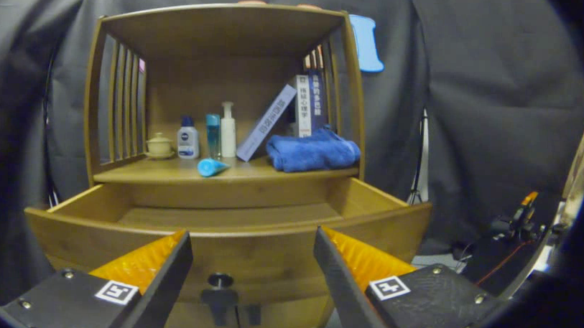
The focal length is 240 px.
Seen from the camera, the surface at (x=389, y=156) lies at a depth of 0.94 meters.
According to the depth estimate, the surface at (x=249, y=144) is 0.57 meters from the camera.
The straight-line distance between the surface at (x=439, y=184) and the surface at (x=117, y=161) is 1.24 meters.
